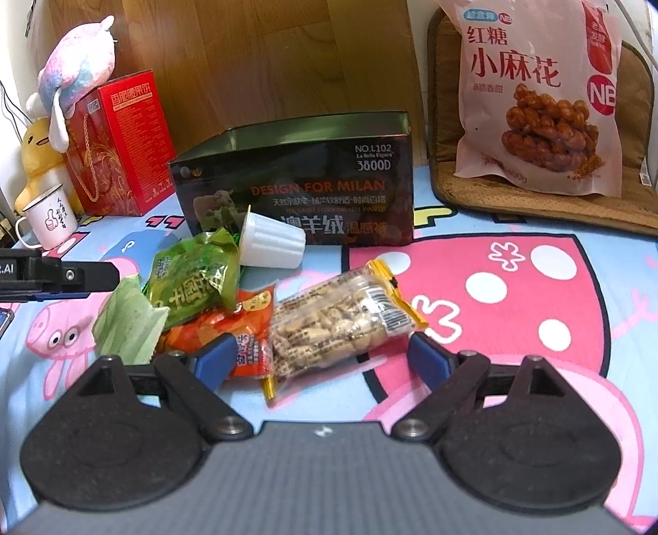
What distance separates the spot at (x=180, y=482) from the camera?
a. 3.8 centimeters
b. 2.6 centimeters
a.

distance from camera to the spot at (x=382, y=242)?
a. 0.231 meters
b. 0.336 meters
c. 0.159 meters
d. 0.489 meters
a.

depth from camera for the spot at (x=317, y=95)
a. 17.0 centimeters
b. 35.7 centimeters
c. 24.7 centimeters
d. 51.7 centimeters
b.

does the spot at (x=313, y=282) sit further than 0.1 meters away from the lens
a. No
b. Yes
b.

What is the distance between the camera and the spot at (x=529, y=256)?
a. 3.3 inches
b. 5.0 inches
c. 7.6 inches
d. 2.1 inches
c.

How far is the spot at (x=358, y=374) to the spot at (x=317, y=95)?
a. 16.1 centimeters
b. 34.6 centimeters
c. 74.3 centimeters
b.

